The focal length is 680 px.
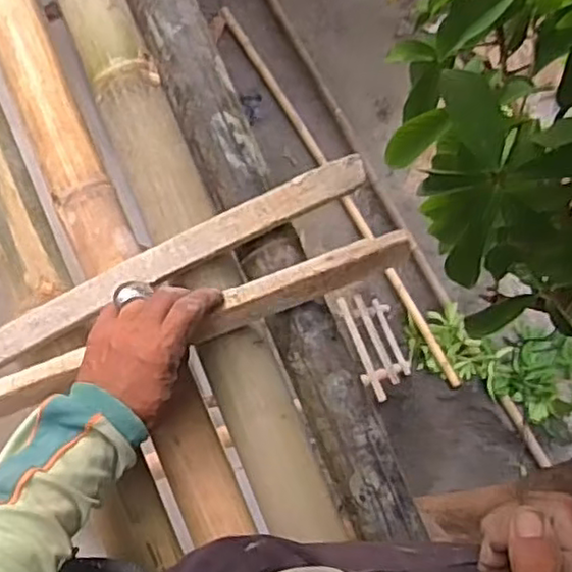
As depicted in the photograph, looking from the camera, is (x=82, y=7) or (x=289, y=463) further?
(x=82, y=7)

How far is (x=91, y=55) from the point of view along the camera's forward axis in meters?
0.644

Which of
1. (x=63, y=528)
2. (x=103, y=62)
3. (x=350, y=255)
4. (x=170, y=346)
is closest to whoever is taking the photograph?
(x=63, y=528)

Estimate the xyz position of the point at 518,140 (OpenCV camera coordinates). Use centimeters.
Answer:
(36.8, -23.0, 114.3)

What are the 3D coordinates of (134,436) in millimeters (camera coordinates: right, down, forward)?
(-117, 116, 508)

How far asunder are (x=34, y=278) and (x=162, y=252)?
0.126 m

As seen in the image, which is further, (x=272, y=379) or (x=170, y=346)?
(x=272, y=379)

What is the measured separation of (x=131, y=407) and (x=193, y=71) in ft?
1.050

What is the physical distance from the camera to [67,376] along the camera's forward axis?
22.10 inches

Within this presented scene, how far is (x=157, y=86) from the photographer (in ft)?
2.124

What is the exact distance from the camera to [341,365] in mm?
603

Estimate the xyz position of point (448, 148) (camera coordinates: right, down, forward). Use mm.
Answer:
(288, -245, 1274)

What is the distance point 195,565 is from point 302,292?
0.785ft

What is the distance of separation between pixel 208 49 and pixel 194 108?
0.056 m

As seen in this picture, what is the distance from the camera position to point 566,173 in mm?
921

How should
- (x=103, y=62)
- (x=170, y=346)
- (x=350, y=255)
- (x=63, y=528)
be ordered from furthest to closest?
(x=103, y=62) > (x=350, y=255) > (x=170, y=346) > (x=63, y=528)

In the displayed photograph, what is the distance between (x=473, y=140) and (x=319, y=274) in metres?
0.426

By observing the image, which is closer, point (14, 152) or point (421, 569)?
point (421, 569)

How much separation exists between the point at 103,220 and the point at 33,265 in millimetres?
77

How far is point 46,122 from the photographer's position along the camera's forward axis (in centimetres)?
62.8

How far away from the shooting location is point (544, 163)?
37.41 inches

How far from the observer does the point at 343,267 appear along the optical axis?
22.62 inches

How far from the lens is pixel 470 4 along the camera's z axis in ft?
4.664
